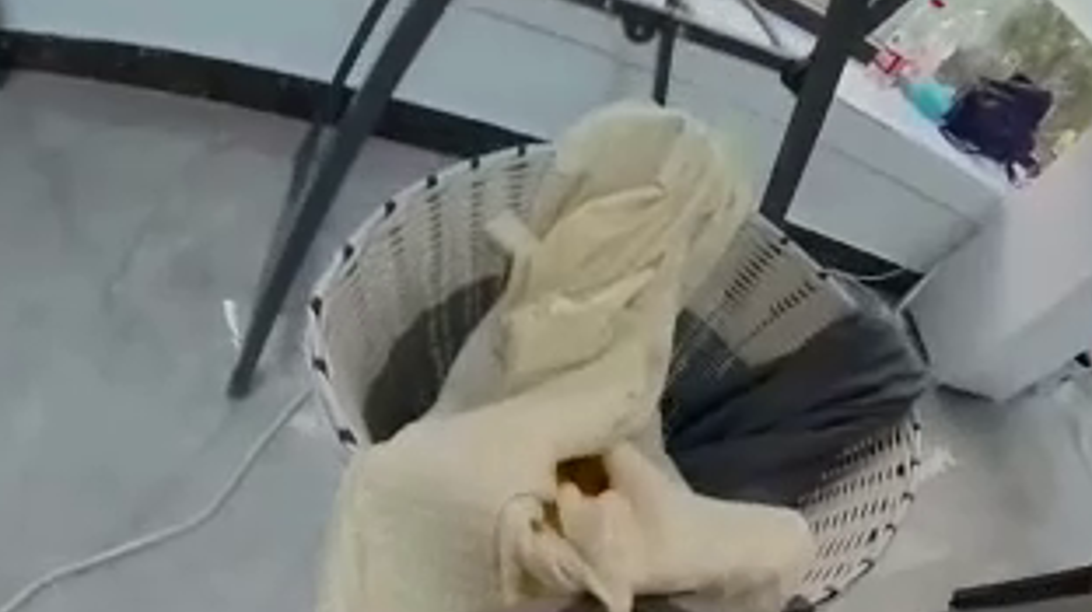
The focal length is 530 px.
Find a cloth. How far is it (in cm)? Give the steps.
Position in the image: (764, 431)
Edges: (771, 364), (829, 468)
Span in pixels = √((829 - 771)² + (468 - 364)²) = 119 px
Physical span ≈ 10.3 cm
Distance from the camera = focal length × physical span / span in pixels = 530 × 10.3 / 119 = 45.9 cm
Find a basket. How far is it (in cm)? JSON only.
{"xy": [407, 288], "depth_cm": 37.9}
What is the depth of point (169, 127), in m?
0.701
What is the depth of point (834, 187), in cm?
103.6
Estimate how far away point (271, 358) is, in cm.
58.5
